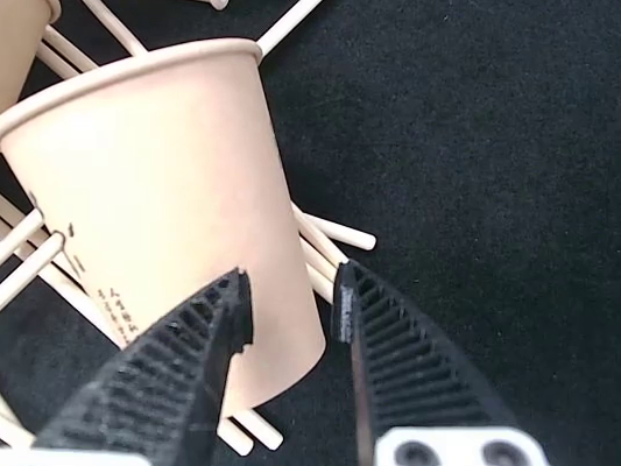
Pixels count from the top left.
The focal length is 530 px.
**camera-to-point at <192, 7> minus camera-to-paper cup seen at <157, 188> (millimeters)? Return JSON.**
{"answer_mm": 77}

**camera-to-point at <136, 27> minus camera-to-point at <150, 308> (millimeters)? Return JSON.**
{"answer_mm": 67}

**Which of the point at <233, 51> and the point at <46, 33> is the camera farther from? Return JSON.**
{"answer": "point at <46, 33>"}

